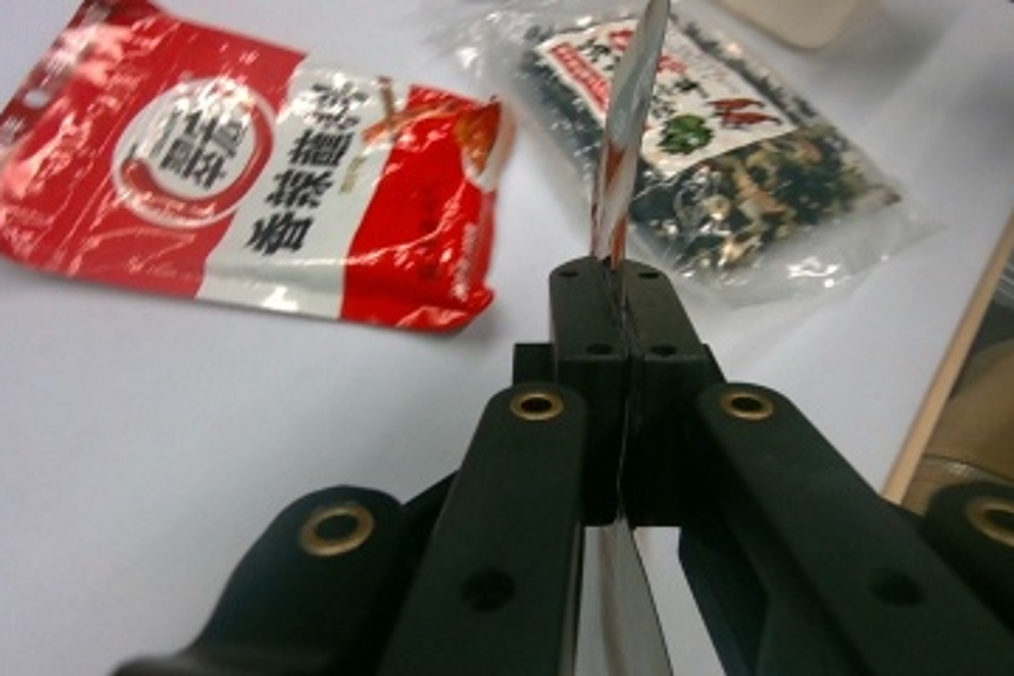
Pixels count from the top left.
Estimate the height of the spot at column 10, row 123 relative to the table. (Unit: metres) 0.021 meters.
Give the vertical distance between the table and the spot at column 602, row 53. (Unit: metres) 0.022 meters.
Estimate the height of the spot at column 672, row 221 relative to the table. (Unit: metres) 0.021 meters.
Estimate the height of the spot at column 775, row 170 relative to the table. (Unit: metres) 0.025 meters.
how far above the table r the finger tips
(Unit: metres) 0.144 meters.
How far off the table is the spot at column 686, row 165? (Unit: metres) 0.028 meters.
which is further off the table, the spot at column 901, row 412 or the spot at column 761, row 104 The spot at column 761, row 104.
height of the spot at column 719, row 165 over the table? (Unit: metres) 0.028 meters.
